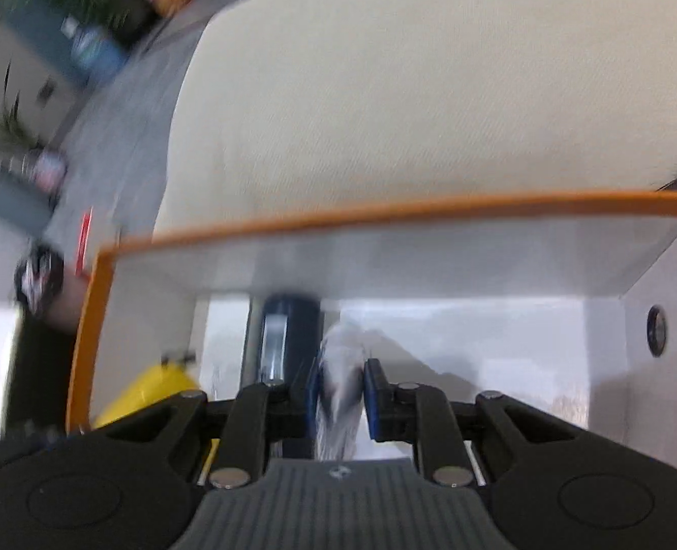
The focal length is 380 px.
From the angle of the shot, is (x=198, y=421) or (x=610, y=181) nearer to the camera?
(x=198, y=421)

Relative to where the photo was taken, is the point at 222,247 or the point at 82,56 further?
the point at 82,56

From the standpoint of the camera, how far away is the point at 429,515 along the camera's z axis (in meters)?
0.047

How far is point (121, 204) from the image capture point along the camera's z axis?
1350mm

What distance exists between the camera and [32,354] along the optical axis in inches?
20.32

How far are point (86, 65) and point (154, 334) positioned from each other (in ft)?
10.426

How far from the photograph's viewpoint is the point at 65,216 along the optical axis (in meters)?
1.630

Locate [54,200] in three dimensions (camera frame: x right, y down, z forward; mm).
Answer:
(-1713, -450, 1785)

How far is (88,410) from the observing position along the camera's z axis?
16.0 cm

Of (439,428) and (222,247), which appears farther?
(222,247)

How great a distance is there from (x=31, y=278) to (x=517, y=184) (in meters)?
1.243

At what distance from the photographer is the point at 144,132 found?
1.534 meters

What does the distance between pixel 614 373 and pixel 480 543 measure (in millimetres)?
194

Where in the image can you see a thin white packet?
(340,366)

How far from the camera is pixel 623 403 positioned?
16.3 cm

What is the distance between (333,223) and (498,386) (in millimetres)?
137

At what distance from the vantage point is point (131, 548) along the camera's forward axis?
3.6cm

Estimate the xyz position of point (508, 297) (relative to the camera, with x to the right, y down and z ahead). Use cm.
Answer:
(10.1, 1.3, 21.0)
